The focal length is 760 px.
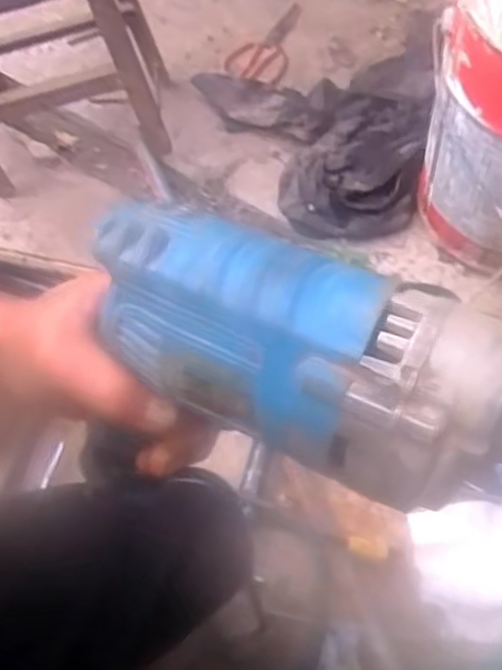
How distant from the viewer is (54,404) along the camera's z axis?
978 millimetres

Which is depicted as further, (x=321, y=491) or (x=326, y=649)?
(x=321, y=491)

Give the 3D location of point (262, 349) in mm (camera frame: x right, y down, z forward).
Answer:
(4, 6, 271)

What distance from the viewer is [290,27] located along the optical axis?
4.597 ft

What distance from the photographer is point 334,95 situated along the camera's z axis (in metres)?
1.246

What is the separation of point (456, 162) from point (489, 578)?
500 mm

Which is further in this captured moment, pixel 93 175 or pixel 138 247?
pixel 93 175

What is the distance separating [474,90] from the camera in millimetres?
844

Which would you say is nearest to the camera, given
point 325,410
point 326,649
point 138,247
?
point 325,410

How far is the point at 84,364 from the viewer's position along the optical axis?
329 millimetres

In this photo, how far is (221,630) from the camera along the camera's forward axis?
0.795 metres

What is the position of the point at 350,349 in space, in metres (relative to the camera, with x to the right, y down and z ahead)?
(0.034, 0.005, 0.258)

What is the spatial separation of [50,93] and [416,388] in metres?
1.011

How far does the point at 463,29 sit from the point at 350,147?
0.358 meters

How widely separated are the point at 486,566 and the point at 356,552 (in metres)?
0.150

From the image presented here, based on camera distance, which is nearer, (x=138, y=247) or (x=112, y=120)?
(x=138, y=247)

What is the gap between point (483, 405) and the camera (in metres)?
0.240

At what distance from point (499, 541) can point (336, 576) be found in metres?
0.198

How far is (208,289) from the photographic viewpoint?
27.9cm

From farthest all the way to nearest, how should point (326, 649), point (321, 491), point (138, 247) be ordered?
1. point (321, 491)
2. point (326, 649)
3. point (138, 247)

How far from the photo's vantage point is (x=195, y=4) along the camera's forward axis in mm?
1461

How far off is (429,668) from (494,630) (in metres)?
0.091

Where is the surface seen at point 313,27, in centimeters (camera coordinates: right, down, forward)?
(11.8, -55.0, 142.8)
